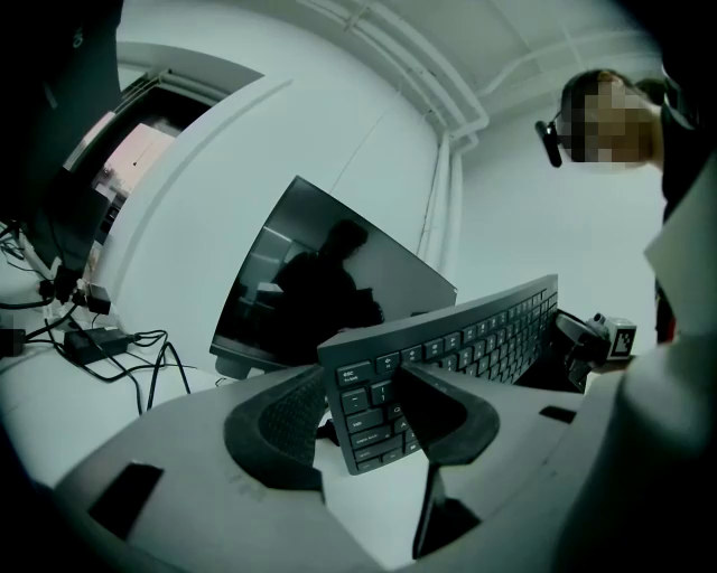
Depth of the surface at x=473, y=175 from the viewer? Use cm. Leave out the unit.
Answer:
129.6
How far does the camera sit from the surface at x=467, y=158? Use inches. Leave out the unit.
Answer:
56.8
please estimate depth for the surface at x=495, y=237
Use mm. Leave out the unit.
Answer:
945
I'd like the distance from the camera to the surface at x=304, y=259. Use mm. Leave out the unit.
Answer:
303
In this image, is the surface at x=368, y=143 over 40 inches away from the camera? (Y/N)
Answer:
N.
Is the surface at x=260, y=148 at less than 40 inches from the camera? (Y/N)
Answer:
Y.
